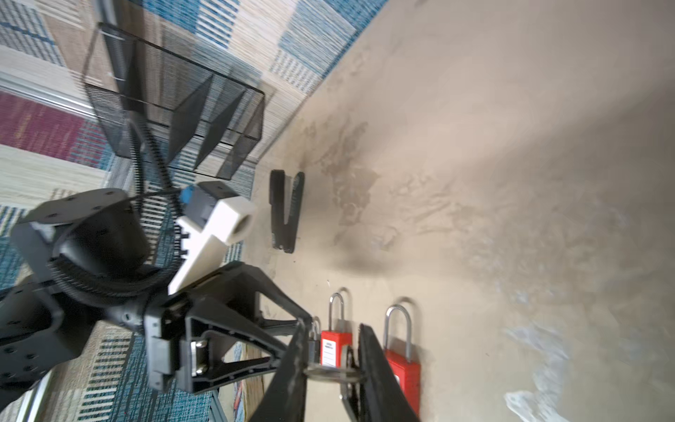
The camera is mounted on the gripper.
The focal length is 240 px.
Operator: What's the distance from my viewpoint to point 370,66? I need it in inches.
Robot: 14.5in
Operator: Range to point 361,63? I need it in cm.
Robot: 39.0cm
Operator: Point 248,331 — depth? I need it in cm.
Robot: 17.6cm
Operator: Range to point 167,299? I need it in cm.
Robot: 18.5cm
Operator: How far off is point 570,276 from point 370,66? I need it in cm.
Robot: 34.5cm
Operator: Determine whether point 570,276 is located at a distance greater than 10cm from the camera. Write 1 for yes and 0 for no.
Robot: 1
